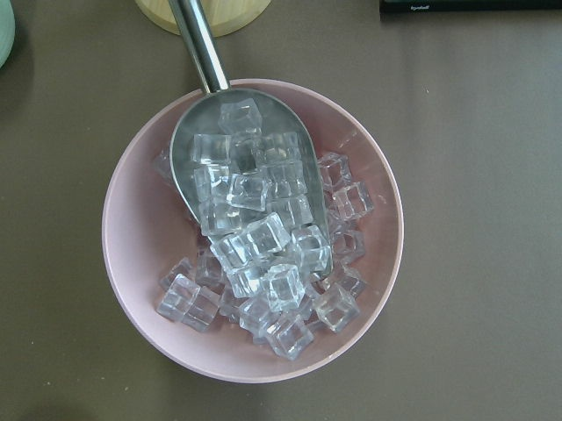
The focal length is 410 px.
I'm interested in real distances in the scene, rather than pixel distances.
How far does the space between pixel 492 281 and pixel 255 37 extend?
30.2 centimetres

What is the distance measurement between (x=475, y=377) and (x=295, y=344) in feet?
0.573

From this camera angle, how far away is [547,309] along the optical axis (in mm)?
342

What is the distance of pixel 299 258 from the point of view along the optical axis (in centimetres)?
27.0

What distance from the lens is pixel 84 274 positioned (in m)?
0.371

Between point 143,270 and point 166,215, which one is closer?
point 143,270

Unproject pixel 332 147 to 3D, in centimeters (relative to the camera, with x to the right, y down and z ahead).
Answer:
(3.8, -4.7, 31.1)

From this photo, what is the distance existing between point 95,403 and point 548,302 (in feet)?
1.327

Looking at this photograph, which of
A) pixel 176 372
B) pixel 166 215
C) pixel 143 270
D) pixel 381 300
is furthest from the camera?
pixel 176 372

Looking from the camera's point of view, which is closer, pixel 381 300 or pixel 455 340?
pixel 381 300

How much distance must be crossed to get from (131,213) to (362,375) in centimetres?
23.3

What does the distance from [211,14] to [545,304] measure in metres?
0.387

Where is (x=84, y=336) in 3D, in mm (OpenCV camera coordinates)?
(-179, 115, 367)

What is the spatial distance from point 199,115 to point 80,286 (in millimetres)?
212

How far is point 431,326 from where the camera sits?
347 millimetres

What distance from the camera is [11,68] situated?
38.9cm

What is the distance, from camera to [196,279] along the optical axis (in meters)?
0.308

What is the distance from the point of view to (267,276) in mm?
272

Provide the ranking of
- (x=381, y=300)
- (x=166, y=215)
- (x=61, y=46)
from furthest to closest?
(x=61, y=46) → (x=166, y=215) → (x=381, y=300)

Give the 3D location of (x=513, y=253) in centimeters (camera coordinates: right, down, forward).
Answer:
(19.8, 3.8, 34.7)

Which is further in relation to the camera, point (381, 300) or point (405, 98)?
point (405, 98)

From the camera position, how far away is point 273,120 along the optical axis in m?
0.272

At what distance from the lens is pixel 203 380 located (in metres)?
0.358
